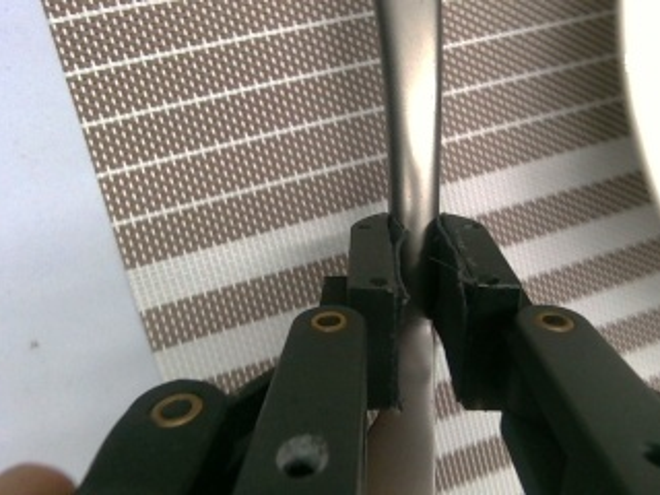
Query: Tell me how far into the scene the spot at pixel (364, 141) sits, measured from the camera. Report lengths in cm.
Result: 12.7 cm
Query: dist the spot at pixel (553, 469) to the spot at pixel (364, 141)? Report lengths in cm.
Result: 9.3 cm
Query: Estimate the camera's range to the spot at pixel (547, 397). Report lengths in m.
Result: 0.059 m
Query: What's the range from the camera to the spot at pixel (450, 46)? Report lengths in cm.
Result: 12.8 cm
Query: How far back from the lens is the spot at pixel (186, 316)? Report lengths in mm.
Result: 126 mm
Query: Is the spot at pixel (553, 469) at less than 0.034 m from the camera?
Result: no
